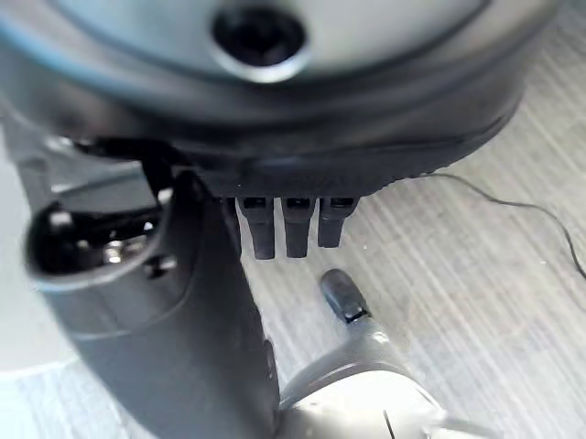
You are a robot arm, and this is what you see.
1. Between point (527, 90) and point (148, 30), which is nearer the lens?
point (148, 30)
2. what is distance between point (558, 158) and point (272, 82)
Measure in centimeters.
88
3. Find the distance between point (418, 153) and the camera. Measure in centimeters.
6
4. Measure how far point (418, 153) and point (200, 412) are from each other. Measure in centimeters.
8
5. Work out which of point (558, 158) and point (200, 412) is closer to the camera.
point (200, 412)
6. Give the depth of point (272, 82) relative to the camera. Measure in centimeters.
4
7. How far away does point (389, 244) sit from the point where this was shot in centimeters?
64
